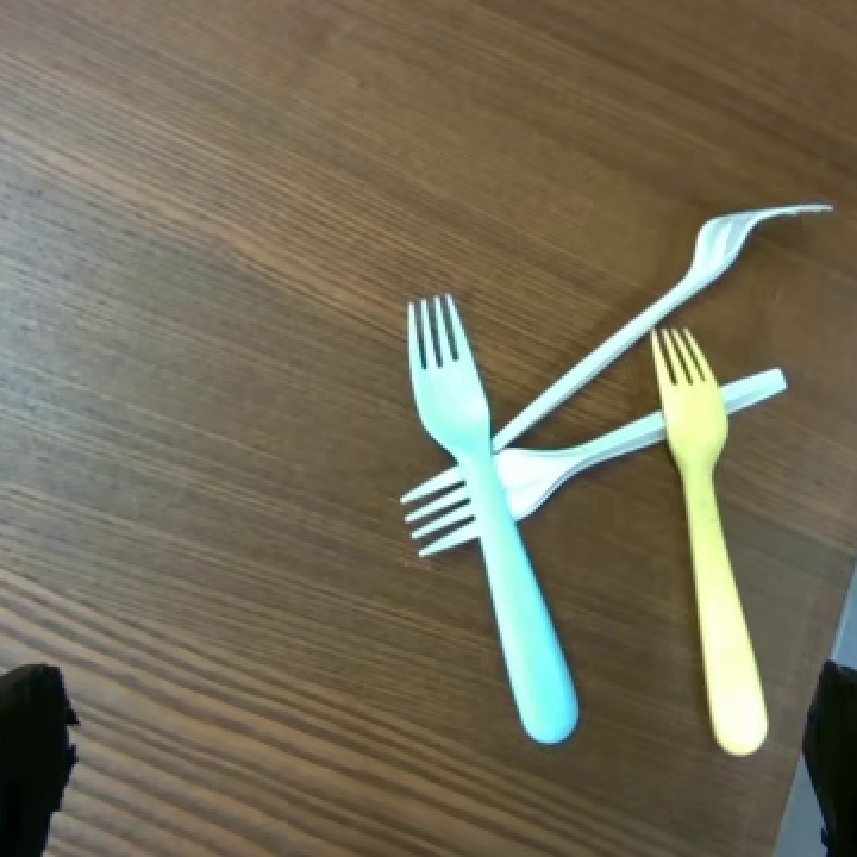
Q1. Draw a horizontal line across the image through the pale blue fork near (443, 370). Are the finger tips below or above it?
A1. Below

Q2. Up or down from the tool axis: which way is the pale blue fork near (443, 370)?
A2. Down

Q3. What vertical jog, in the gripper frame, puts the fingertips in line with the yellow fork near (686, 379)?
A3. 4.0 centimetres down

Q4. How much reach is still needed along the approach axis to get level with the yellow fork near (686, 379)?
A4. 20.2 centimetres

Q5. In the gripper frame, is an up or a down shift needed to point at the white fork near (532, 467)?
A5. Down

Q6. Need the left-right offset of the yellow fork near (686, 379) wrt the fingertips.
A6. 9.3 centimetres to the right

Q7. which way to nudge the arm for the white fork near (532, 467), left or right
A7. Right

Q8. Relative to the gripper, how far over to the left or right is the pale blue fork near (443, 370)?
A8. 0.1 centimetres to the right

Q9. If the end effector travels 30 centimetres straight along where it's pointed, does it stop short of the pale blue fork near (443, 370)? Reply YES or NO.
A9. NO

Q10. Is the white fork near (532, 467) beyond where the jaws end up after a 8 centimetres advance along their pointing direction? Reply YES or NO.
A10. YES

